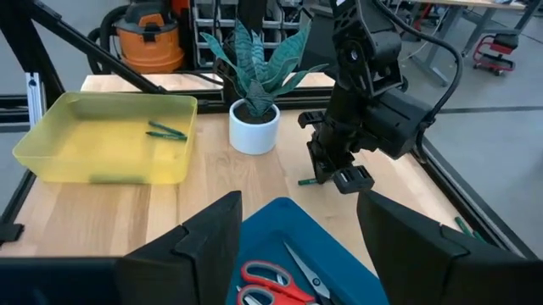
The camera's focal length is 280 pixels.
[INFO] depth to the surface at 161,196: 44.8 centimetres
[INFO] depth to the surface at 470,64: 312.4 centimetres
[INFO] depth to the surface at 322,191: 49.6 centimetres
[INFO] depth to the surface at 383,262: 8.6 centimetres
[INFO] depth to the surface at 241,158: 53.3 centimetres
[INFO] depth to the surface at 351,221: 45.3 centimetres
